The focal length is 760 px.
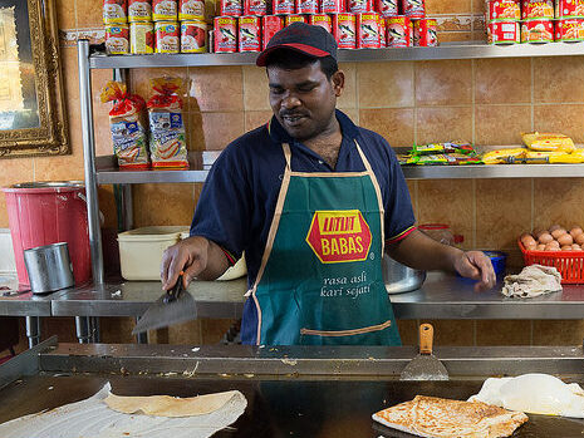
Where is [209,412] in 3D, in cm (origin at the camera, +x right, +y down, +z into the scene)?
(-18, 42, 165)

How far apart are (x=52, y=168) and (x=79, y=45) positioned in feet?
2.65

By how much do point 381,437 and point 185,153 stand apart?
2250 mm

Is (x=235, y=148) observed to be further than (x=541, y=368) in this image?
Yes

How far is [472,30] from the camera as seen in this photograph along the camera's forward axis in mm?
3511

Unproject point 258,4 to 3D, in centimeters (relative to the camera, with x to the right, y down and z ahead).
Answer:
(-14, -91, 328)

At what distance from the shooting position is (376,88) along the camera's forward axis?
3.62 meters

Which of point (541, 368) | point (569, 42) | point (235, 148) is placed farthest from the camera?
point (569, 42)

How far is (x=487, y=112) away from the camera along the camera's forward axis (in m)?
3.54

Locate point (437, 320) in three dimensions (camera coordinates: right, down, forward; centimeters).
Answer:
(70, 49, 363)

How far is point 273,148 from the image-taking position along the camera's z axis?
2.39m

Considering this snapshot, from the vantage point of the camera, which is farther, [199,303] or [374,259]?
[199,303]

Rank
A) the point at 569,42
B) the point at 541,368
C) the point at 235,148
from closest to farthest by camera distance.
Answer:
the point at 541,368 → the point at 235,148 → the point at 569,42

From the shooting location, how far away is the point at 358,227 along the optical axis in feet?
7.92

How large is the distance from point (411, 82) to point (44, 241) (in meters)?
1.84

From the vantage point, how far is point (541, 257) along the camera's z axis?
10.5 feet

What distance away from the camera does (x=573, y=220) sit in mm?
3524

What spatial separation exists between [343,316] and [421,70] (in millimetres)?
1633

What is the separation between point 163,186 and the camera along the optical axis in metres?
3.87

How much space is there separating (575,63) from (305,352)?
7.34 ft

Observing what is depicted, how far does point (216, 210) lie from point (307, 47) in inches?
21.4

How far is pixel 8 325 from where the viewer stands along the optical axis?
392 cm
